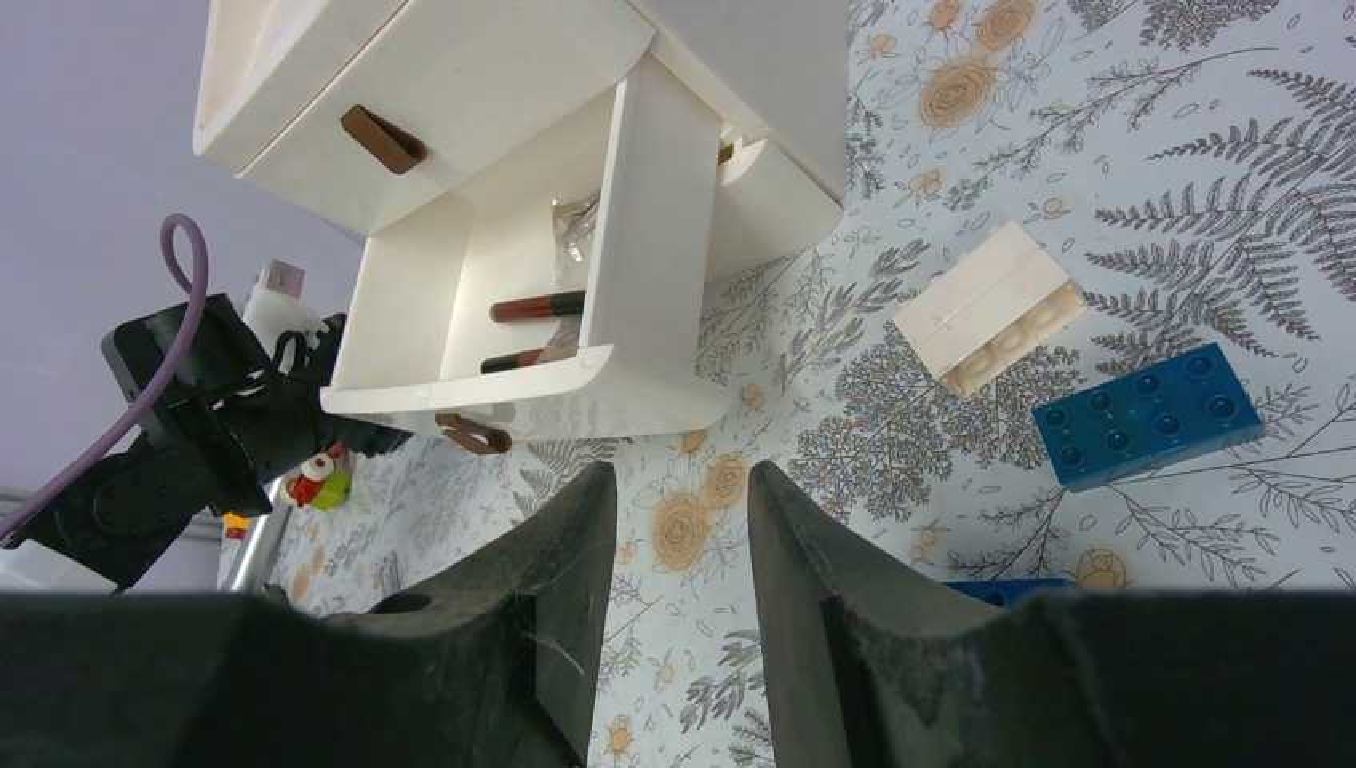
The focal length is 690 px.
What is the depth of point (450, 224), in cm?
47.7
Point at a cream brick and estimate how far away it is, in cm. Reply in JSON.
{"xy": [992, 328], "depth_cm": 27.9}
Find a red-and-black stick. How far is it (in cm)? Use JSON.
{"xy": [536, 306], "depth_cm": 38.5}
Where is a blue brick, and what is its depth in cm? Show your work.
Location: (1144, 416)
Endpoints: (1131, 373), (1164, 465)
Size in pixels = √((1164 - 1131)² + (465 - 373)²) = 98 px
Actual size ≈ 3.4 cm
Distance = focal length × actual size / size in pixels = 690 × 3.4 / 98 = 23.9 cm
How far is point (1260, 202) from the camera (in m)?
0.26
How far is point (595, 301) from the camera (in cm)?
26.6
